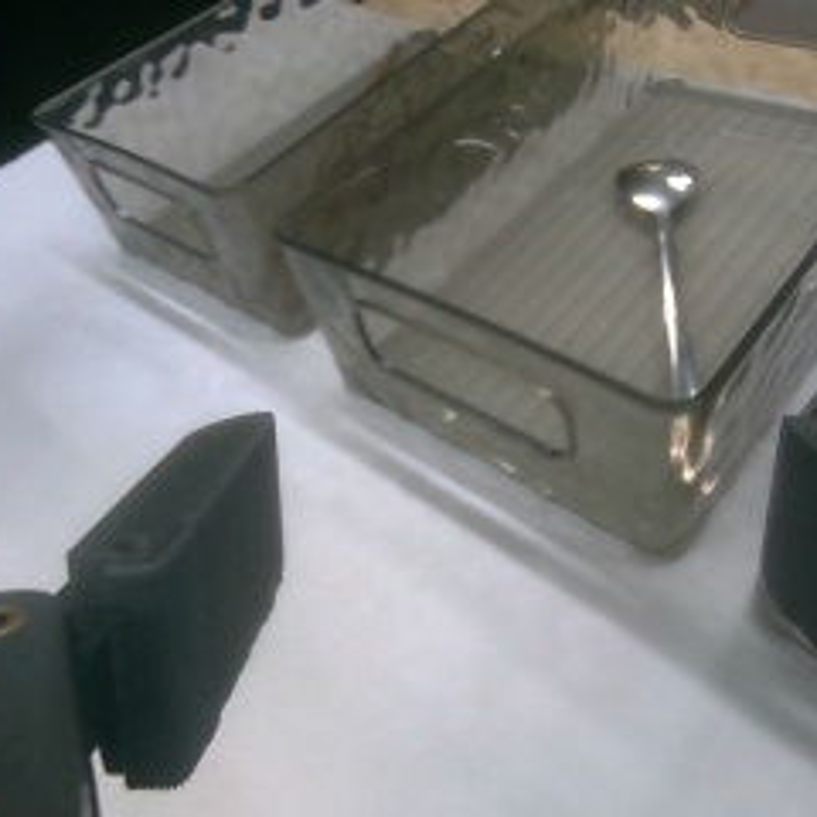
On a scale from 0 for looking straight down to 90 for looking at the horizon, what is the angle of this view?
42°
